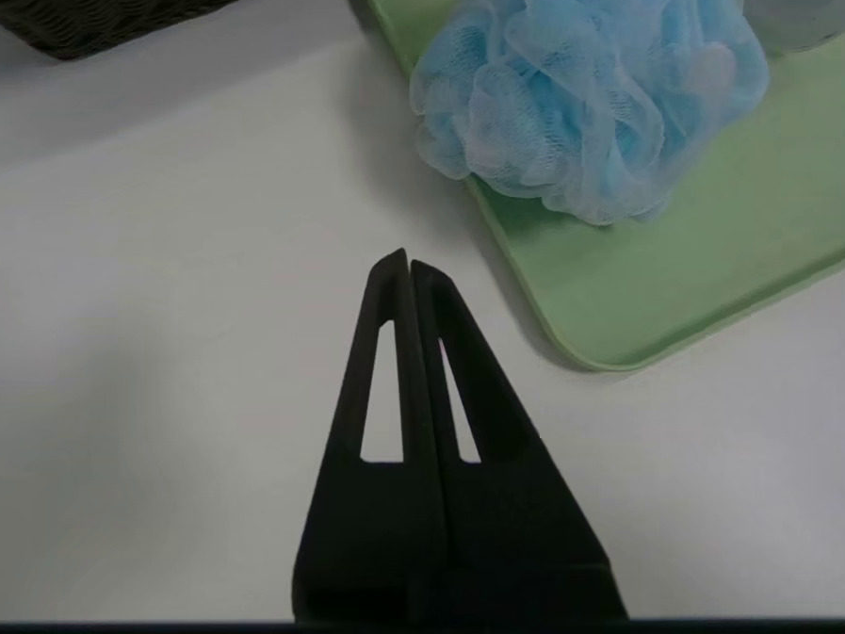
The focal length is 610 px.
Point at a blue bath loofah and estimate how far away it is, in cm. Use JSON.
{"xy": [591, 67], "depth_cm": 21.3}
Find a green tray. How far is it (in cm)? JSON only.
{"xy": [830, 173], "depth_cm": 32.0}
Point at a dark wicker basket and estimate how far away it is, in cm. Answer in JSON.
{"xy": [76, 4], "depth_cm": 26.9}
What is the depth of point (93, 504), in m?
0.266
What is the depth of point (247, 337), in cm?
28.8
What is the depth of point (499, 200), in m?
0.308
